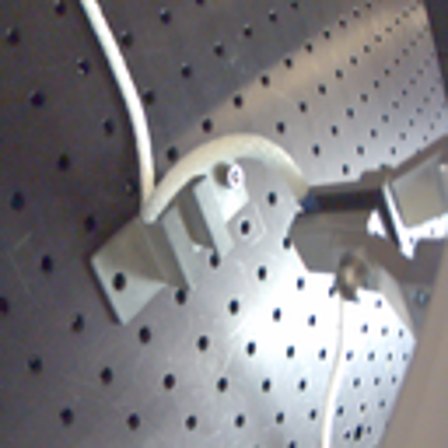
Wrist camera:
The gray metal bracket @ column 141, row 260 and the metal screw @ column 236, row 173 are 6.0 cm apart.
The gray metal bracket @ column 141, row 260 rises 2.8 cm from the work surface.
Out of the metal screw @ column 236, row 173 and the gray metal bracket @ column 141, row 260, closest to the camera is the gray metal bracket.
